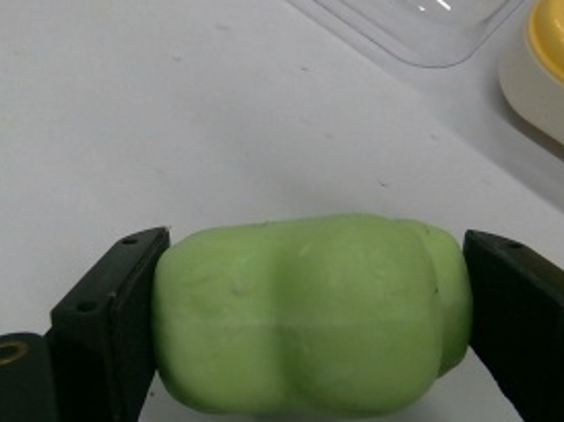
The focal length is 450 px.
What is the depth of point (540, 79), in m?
0.14
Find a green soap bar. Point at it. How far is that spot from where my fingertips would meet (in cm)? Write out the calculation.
Where the fingertips would meet: pixel (311, 268), depth ~ 11.2 cm
Green soap bar: pixel (310, 309), depth ~ 7.0 cm
Ahead = object depth - fingertip depth = 7.0 - 11.2 = -4.2 cm
Right of the fingertips ~ -0.3 cm
Down from the fingertips ~ 0.4 cm
Total distance = sqrt(ahead**2 + right**2 + down**2) = sqrt((-4.2)**2 + (-0.3)**2 + 0.4**2) = 4.2 cm
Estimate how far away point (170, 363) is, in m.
0.08
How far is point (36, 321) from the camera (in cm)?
13.3
